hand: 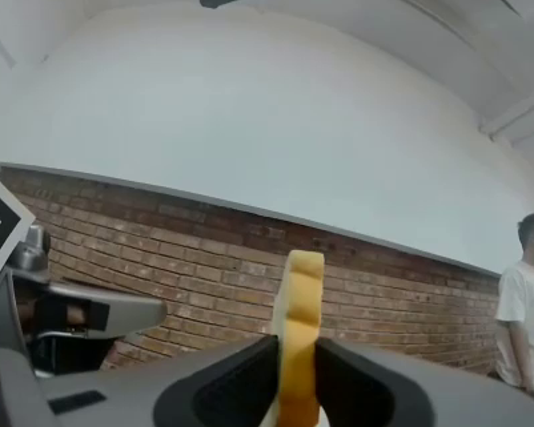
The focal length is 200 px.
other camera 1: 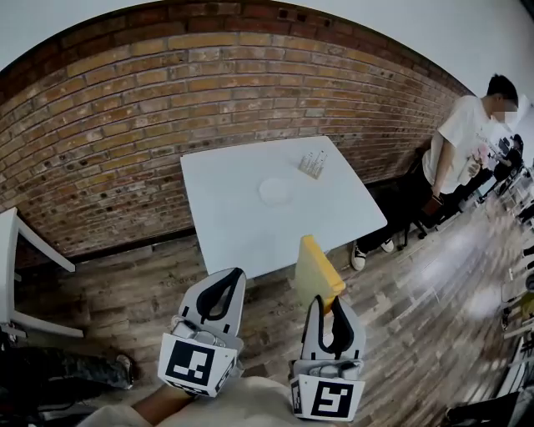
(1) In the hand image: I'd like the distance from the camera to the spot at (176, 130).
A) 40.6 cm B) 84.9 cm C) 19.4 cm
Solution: B
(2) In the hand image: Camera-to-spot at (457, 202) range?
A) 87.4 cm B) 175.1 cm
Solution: A
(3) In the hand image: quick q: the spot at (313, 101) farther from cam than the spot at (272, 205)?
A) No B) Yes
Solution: B
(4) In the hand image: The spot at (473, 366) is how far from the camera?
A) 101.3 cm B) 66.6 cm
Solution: B
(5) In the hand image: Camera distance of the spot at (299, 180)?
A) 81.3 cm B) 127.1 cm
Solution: A
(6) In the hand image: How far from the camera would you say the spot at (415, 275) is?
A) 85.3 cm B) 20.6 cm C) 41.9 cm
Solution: A
